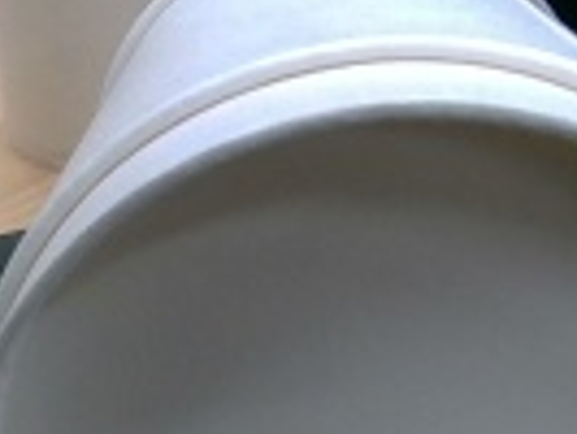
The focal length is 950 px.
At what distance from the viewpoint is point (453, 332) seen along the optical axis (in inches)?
2.76

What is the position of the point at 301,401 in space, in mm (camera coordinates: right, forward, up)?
(1, 71, -14)

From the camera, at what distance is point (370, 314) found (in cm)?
7.0

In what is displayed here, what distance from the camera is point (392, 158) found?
0.07 meters

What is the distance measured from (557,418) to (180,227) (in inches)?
1.27

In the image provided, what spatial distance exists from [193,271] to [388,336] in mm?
15

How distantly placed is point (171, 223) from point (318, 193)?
0.01 meters

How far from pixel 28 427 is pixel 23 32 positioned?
0.931 ft

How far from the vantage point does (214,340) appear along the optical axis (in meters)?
0.07

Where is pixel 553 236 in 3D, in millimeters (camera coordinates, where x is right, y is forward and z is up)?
(19, 69, -1)

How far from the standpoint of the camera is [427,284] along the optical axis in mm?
69

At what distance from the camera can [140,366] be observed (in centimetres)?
7.0

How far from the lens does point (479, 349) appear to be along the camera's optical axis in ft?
0.23

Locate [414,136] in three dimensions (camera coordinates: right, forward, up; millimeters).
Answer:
(9, 65, 5)

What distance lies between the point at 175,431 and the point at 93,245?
17mm

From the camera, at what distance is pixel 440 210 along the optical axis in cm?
6.8

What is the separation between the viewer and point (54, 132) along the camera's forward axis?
35.6 centimetres
